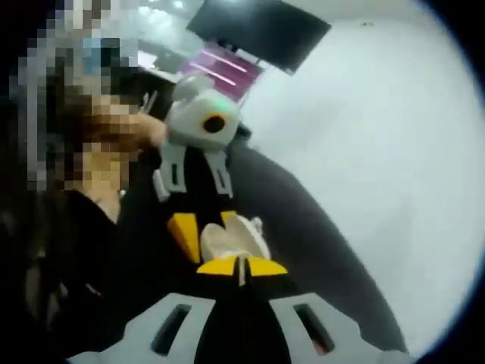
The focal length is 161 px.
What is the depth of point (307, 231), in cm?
35.2
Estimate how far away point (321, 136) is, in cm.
77.4
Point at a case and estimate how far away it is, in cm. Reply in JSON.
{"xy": [231, 239], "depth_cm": 14.3}
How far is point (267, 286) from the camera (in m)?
0.068
